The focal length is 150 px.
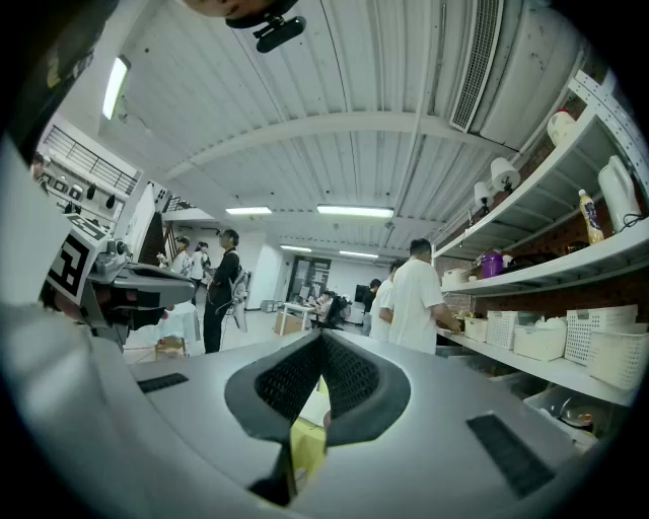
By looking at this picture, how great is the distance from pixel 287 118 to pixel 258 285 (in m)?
4.726

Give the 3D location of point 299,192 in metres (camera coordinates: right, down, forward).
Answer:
(-0.489, -1.223, 2.746)

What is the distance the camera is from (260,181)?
8.410 feet

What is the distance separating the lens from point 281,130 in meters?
1.331

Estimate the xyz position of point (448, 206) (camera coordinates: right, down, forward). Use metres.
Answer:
(2.125, -0.868, 2.145)

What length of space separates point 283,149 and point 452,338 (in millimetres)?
2794

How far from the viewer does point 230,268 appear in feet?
5.059

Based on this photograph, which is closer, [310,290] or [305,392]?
[305,392]

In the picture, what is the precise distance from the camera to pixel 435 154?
1.370 metres

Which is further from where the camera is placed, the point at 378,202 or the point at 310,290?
the point at 310,290

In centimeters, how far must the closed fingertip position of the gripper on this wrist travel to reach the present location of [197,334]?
199.8

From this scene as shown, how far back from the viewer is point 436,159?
4.678 ft

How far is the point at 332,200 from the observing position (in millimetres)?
2816

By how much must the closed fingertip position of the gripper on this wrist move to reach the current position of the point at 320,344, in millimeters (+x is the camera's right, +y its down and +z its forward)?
(4, 9, -8)

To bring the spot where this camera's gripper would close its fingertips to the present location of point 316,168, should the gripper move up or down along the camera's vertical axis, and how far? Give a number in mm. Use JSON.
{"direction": "up", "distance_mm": 1361}

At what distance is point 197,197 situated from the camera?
10.534 feet

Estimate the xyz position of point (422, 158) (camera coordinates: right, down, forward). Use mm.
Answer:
(1185, -1200, 1496)

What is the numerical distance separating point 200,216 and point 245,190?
3.192 meters

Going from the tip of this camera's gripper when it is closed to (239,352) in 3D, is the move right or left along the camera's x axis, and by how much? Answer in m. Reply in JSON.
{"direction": "left", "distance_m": 0.039}

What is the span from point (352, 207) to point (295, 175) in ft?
3.495

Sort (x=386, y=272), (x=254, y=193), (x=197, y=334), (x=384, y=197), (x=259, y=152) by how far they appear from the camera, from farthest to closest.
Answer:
(x=386, y=272) > (x=254, y=193) > (x=384, y=197) > (x=259, y=152) > (x=197, y=334)

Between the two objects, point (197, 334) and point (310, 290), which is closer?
point (197, 334)

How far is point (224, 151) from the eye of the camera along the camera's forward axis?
1.618m

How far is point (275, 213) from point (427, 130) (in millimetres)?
3546

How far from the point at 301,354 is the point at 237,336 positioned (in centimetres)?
333.6

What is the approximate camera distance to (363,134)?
140.8 centimetres

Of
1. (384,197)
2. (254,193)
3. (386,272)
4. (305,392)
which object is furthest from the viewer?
(386,272)
